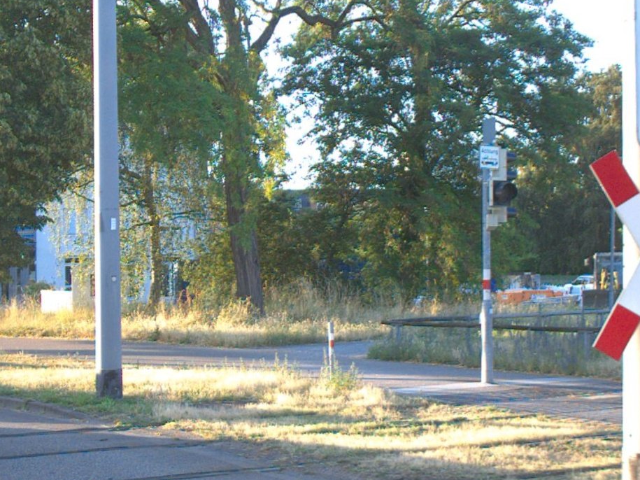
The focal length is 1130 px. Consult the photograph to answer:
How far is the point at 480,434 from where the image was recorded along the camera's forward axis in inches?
448

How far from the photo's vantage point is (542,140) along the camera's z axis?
114 ft

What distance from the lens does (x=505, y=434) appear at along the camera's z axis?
37.4ft

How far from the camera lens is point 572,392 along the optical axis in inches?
629

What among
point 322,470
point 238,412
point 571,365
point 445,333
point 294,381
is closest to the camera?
point 322,470

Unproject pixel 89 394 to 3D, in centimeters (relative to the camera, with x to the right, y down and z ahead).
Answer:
(-290, 185, 1401)

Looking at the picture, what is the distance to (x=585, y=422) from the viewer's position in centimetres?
1245

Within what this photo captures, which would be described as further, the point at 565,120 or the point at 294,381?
the point at 565,120

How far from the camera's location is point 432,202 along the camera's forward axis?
34.1 m

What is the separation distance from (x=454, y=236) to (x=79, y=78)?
1567 centimetres

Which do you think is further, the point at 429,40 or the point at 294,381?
the point at 429,40

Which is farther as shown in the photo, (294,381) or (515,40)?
(515,40)

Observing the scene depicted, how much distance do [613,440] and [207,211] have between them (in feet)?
87.8

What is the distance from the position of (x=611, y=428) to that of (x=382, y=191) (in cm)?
2123

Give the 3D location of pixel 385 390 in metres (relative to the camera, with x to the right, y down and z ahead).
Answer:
(0.87, 1.93, 15.22)

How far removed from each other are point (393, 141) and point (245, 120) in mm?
8225

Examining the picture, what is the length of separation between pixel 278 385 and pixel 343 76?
2242 cm

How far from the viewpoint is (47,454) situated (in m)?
9.97

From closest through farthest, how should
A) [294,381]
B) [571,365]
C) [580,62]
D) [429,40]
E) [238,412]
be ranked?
1. [238,412]
2. [294,381]
3. [571,365]
4. [429,40]
5. [580,62]

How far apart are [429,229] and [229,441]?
25.3m

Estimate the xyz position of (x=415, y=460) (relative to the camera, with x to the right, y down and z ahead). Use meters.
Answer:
(0.82, 1.80, 9.70)

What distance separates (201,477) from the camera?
9.11m

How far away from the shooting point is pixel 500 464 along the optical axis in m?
9.73
